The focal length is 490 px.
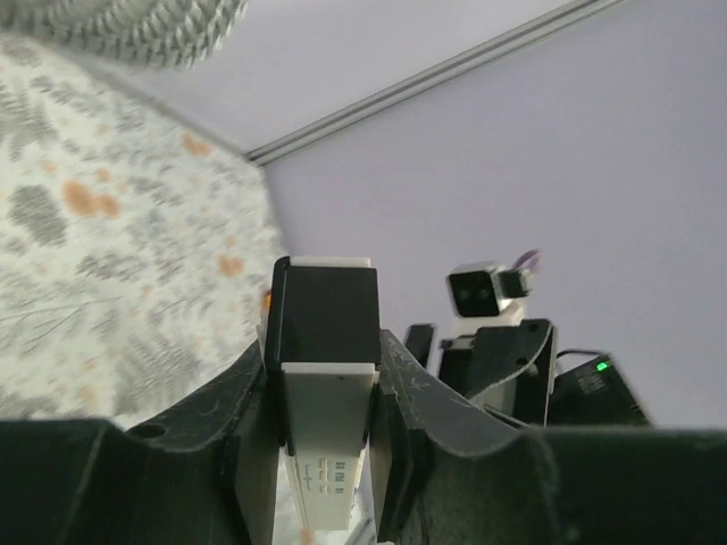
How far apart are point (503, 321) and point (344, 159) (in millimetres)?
666

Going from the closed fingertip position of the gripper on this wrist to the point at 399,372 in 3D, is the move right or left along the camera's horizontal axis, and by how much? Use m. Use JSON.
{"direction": "right", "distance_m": 0.017}

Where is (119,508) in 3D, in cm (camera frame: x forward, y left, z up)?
(3.5, 1.8, -1.8)

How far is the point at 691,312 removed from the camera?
31.23 inches

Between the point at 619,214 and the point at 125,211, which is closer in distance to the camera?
the point at 125,211

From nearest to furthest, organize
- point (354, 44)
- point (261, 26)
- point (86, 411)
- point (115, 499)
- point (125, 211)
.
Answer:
point (115, 499)
point (86, 411)
point (125, 211)
point (261, 26)
point (354, 44)

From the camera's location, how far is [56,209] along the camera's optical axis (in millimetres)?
454

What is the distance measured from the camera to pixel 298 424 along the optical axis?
116 millimetres

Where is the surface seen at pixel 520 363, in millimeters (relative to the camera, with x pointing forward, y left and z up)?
(315, -99, -58)

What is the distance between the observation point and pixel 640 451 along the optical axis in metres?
0.034

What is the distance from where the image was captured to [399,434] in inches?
3.12

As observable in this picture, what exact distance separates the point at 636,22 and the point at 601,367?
2.403 feet

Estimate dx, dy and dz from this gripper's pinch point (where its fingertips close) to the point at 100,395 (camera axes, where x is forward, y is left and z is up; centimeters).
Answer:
(28.1, 23.0, -9.2)

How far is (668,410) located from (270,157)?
84.4 centimetres

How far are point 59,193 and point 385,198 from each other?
1.958ft

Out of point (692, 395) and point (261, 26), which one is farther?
point (692, 395)

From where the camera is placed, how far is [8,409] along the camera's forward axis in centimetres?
34.6

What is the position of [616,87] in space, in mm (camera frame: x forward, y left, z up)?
(848, -428, 313)

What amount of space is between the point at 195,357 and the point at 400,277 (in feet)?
1.478

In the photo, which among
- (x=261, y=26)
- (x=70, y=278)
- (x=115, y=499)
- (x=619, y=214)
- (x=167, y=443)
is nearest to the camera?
(x=115, y=499)

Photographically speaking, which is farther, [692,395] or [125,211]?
[692,395]

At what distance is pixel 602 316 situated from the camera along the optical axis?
2.723 ft

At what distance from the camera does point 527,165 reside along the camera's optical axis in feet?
2.890

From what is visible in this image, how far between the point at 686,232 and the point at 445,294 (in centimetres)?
39.5

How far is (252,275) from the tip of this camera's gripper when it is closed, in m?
0.675

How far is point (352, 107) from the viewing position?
95.3 centimetres

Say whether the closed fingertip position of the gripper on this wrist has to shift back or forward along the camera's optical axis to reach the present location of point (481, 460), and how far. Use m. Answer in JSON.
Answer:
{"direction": "back", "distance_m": 0.106}
